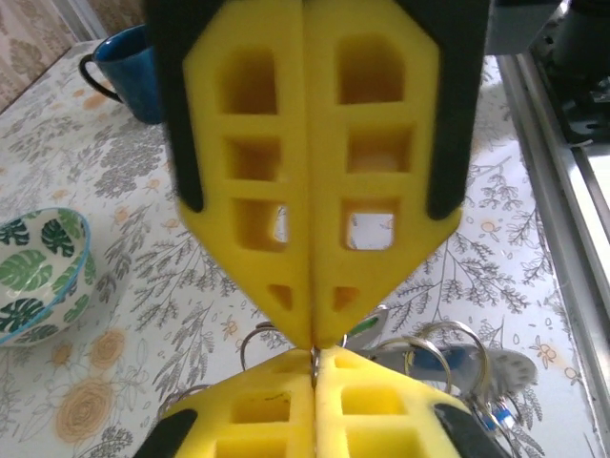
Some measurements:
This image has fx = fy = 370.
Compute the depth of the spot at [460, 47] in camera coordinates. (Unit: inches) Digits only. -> 2.0
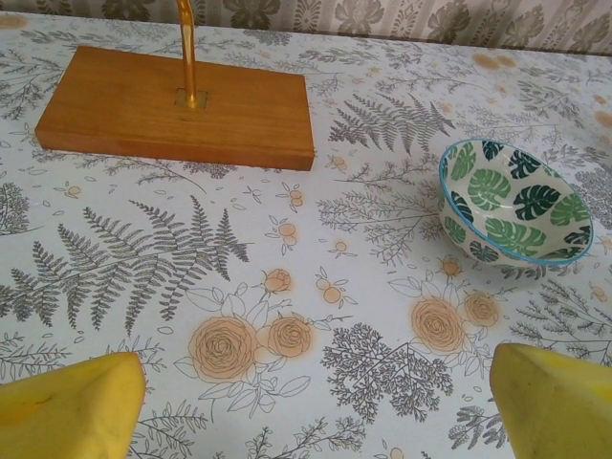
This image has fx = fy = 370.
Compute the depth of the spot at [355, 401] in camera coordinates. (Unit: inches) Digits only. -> 8.7
